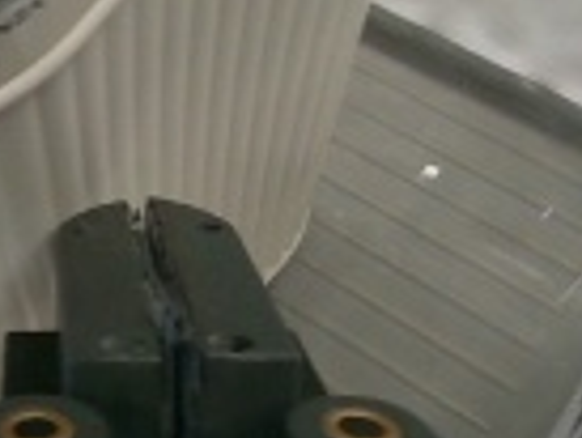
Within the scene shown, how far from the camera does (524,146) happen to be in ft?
0.73

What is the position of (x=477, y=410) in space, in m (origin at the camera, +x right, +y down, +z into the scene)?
(0.034, 0.037, 0.191)

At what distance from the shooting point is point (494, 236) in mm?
211

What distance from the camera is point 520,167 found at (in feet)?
0.72

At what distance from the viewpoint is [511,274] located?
207mm

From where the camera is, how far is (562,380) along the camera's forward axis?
197 millimetres

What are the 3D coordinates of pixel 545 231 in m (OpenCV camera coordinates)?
(0.051, 0.003, 0.213)

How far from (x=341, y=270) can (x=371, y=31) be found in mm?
64

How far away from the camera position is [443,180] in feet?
0.71

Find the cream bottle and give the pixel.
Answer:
(10, 36)

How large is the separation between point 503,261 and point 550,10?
0.177 feet

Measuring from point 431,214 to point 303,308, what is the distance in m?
0.04

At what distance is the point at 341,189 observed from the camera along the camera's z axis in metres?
0.21

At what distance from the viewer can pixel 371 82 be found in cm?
22.5

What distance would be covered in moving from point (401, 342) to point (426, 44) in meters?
0.08
